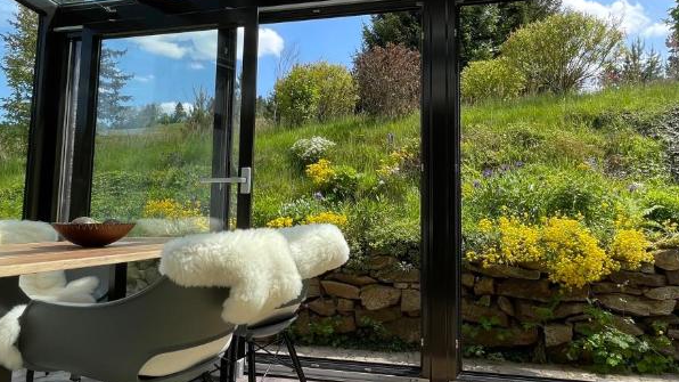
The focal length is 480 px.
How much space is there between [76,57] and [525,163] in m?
3.29

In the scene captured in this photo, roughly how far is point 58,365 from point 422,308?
1.68m

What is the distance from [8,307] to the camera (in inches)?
55.4

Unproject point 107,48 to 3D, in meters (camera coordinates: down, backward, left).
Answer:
(-0.91, -3.12, 1.44)

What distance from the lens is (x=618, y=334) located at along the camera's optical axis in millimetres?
2741

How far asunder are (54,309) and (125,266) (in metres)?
1.25

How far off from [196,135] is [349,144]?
1530 millimetres

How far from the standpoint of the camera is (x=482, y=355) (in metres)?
3.06

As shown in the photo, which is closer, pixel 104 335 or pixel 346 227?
pixel 104 335

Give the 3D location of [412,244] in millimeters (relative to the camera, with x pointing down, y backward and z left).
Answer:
(369, -3305, -531)

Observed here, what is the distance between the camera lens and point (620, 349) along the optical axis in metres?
2.73

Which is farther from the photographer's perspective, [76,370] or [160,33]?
[160,33]

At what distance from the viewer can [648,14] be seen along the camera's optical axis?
9.62 ft

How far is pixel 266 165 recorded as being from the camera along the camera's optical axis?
418 cm

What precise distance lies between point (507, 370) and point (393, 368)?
758 mm

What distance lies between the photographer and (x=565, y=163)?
128 inches

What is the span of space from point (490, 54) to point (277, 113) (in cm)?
186

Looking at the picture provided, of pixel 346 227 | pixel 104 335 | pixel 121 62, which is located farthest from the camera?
pixel 346 227

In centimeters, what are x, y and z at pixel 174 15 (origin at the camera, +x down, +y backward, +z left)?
(-103, -285, 95)

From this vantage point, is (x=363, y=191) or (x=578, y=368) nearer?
(x=578, y=368)

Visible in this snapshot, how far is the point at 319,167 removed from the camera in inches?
157

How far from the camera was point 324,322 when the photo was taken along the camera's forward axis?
3.46 metres

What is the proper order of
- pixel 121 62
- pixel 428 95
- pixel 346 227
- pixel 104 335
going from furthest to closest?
pixel 346 227 > pixel 121 62 > pixel 428 95 > pixel 104 335
